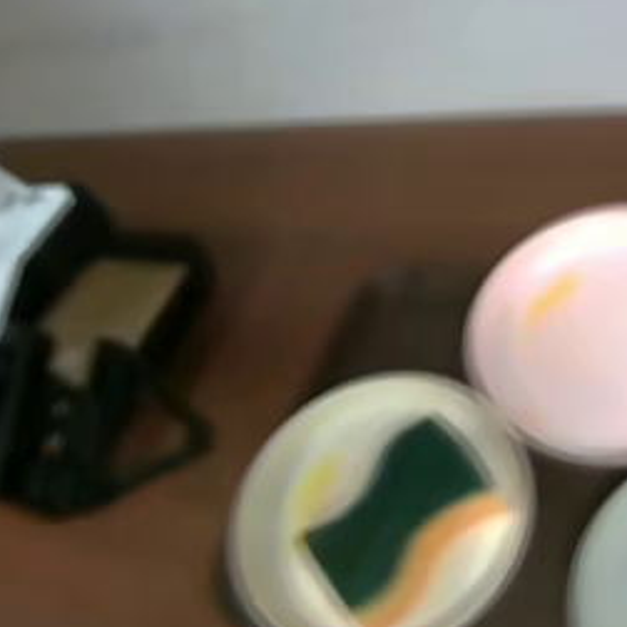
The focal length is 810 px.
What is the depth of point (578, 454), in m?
0.48
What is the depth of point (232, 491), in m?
0.56
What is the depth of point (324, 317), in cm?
64.8
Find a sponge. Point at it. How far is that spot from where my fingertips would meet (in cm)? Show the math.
Where the fingertips would meet: pixel (339, 549), depth ≈ 9.5 cm
Sponge: pixel (379, 551), depth ≈ 46.0 cm
Forward = object depth - fingertip depth = 46.0 - 9.5 = 36.5 cm
Right of the fingertips ≈ 2.2 cm
Down from the fingertips ≈ 13.5 cm
Total distance = √(forward² + right² + down²) = √(36.5² + 2.2² + 13.5²) = 39.0 cm
